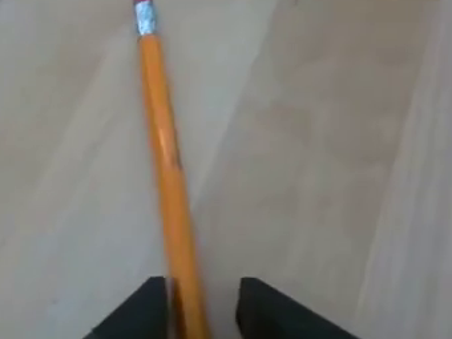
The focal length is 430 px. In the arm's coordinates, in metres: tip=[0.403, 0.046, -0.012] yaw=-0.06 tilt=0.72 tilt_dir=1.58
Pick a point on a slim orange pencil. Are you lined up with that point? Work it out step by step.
Slim orange pencil: pixel (166, 193)
Going straight down, the gripper lands at: (206, 298)
Offset right in the picture ≈ -0.010 m
Offset up in the picture ≈ 0.025 m
Picture right, in the arm's axes = (cos(yaw), sin(yaw)) = (cos(-0.06), sin(-0.06)) = (0.998, -0.060)
Picture up, in the arm's axes = (-sin(yaw), cos(yaw)) = (0.060, 0.998)
Move = offset right × picture right + offset up × picture up = -0.010 × (0.998, -0.060) + 0.025 × (0.060, 0.998) = (-0.008, 0.026) m
Goal = tip + move = (0.403, 0.046) + (-0.008, 0.026) = (0.395, 0.072) m
Distance to move = √((-0.008)² + 0.026²) = 0.027 m
Lined up (within 0.02 m)? 0.027 ≥ 0.02, so no
